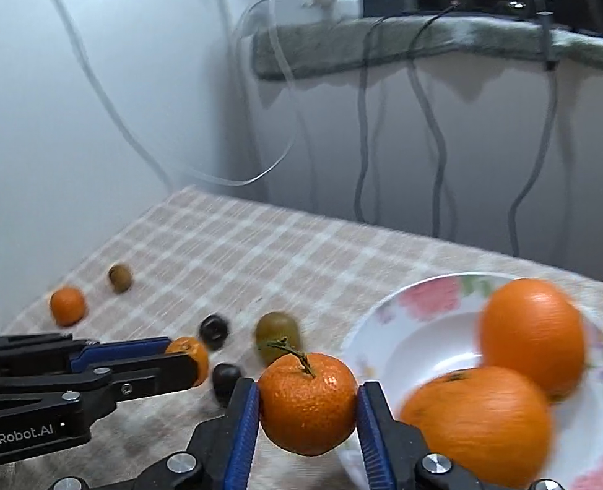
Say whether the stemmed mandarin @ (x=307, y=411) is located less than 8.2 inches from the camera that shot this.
Yes

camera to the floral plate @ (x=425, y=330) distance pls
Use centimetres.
Estimated at 22.7 centimetres.

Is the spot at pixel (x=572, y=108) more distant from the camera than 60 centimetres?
No

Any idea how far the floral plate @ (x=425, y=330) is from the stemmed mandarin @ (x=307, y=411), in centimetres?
I get 14.0 centimetres.

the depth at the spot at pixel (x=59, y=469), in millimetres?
185 millimetres or so.

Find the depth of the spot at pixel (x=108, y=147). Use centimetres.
43.2 centimetres or so.

